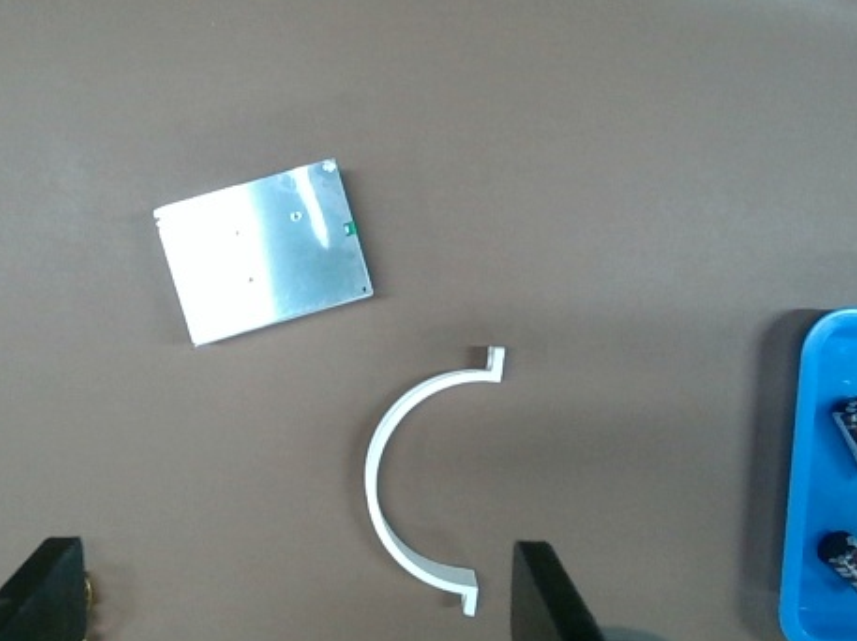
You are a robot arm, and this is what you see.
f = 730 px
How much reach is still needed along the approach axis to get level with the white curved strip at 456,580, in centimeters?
approximately 35.8cm

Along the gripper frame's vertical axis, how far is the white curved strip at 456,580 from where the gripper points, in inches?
down by 6.8in

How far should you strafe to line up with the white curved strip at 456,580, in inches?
right by 3.7in

